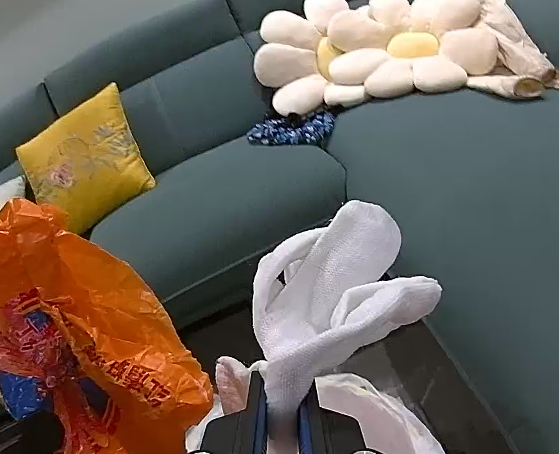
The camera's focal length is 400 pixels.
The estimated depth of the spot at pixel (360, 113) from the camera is 1043 millimeters.
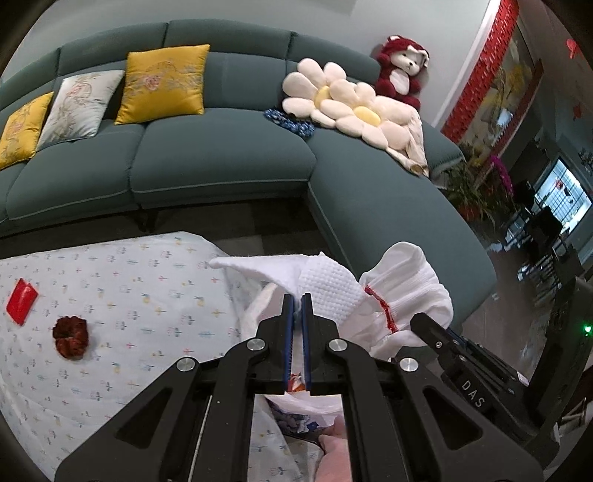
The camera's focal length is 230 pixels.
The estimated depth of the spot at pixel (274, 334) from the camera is 88 millimeters.
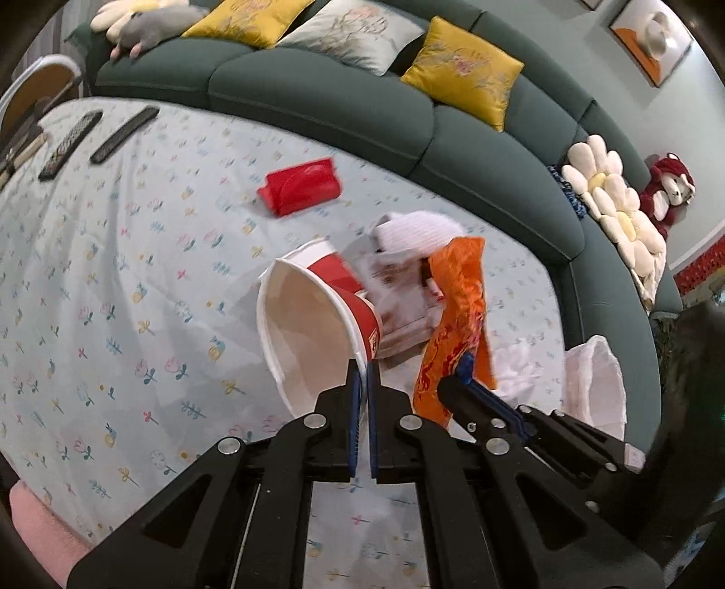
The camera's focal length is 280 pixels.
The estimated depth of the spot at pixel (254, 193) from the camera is 294 millimeters.
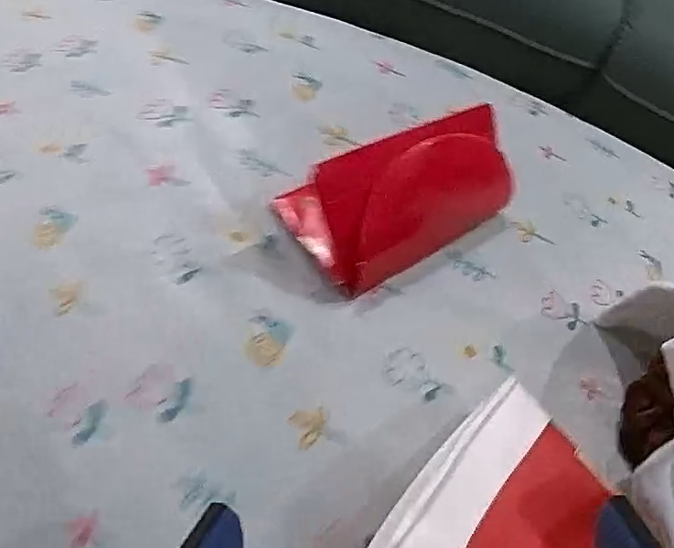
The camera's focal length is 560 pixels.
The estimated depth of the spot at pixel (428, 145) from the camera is 200 millimeters.
